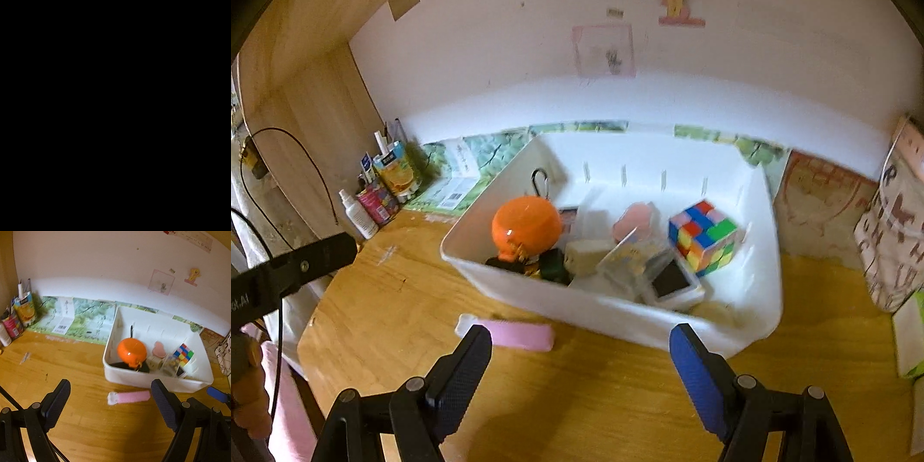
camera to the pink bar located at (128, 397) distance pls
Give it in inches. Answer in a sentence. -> It's roughly 10.0 in from the lens.
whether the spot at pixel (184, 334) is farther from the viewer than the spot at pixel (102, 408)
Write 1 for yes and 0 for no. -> 1
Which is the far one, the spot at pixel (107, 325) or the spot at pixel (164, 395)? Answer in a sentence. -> My answer is the spot at pixel (107, 325).
